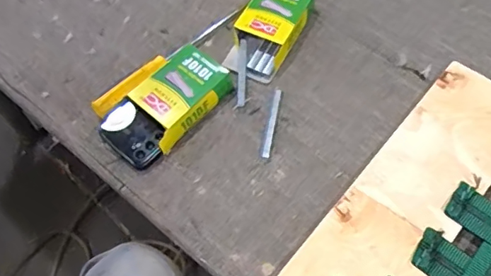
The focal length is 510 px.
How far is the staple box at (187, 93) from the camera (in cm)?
65.2
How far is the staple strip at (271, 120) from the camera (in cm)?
64.4
